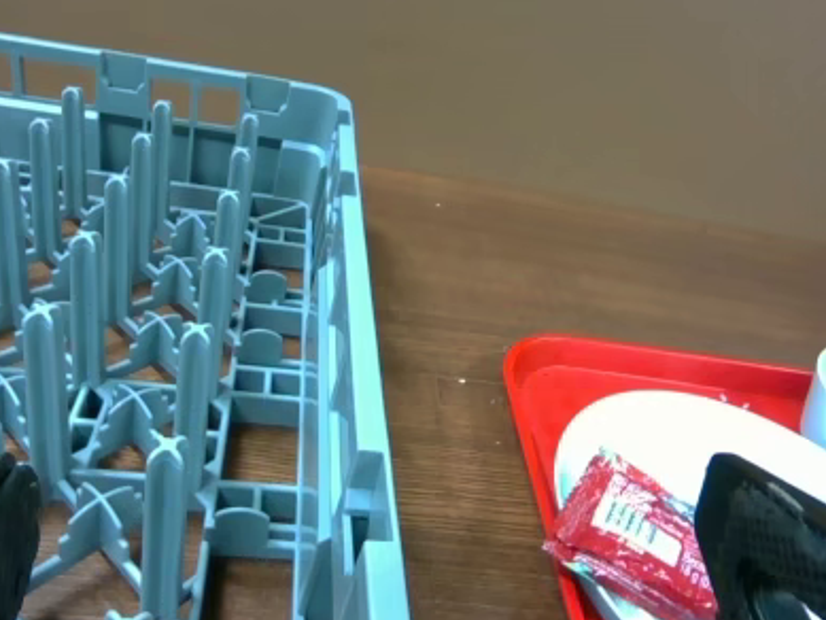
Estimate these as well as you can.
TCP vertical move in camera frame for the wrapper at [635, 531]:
Down
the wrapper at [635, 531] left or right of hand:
Right
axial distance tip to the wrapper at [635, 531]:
12.1cm
